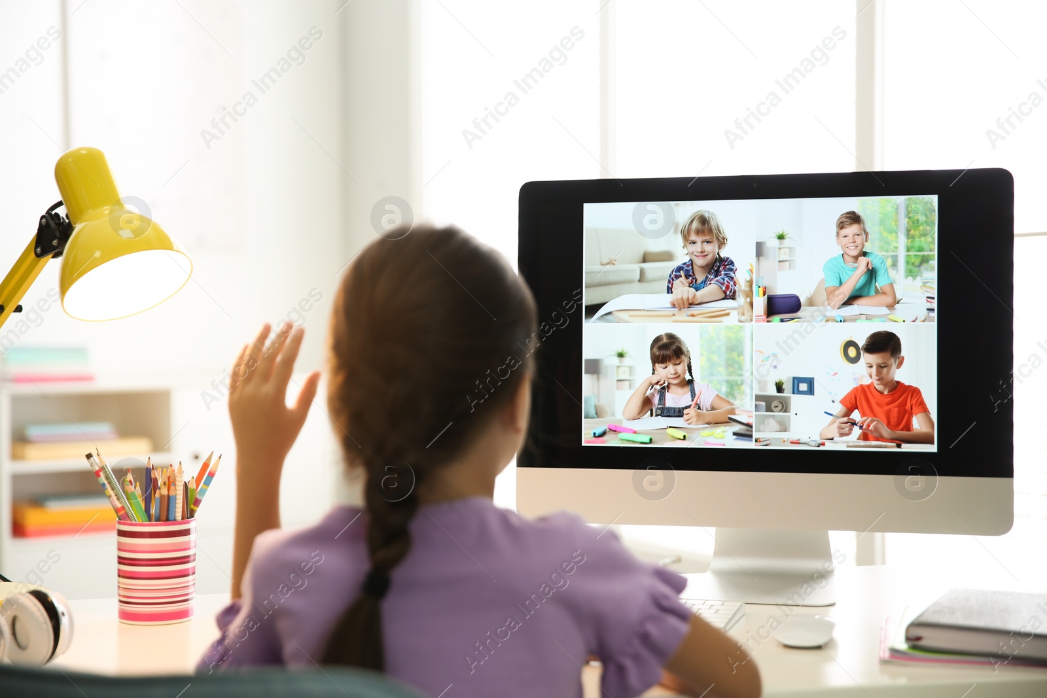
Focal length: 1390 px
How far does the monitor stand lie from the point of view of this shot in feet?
5.5 ft
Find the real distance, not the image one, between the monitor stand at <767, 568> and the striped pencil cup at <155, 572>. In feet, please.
2.4 ft
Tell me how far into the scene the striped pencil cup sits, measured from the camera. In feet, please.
5.3 ft
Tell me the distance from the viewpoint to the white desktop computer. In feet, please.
5.3 ft
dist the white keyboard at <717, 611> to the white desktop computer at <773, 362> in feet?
1.0 ft
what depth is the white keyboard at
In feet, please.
4.9 ft
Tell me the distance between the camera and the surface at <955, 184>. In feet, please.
5.2 ft
